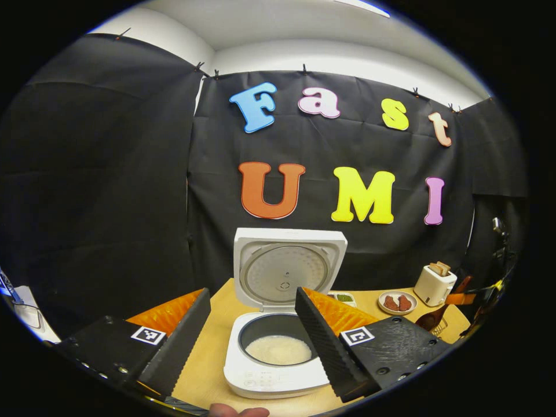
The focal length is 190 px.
* **the spot at [248, 109] distance to camera:** 86.0 centimeters
* **the spot at [306, 111] to the spot at [153, 269] dist:** 113.2 centimeters
* **the spot at [394, 263] depth value:** 76.1 centimeters
* **range to the spot at [327, 344]:** 7.0 centimeters
* **estimated depth of the spot at [153, 269]:** 63.1 centimeters
* **camera depth of the spot at [398, 127]:** 75.2 centimeters
* **viewer distance to the spot at [306, 111]:** 82.8 centimeters
* **the spot at [365, 150] camera depth:** 80.7 centimeters
